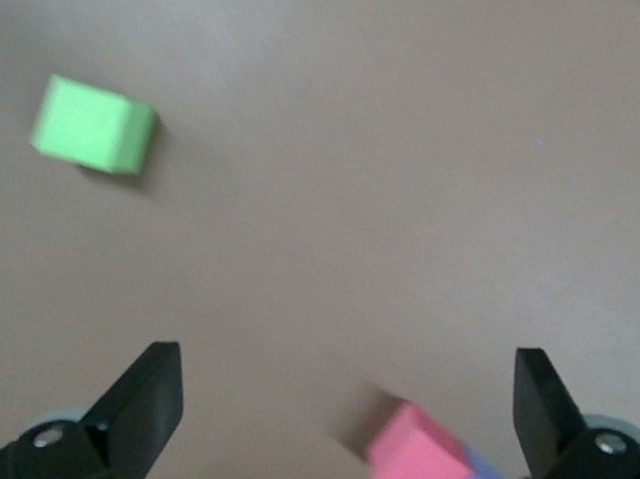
the pink block at (420, 469) left/right from fingers: right: 39 mm
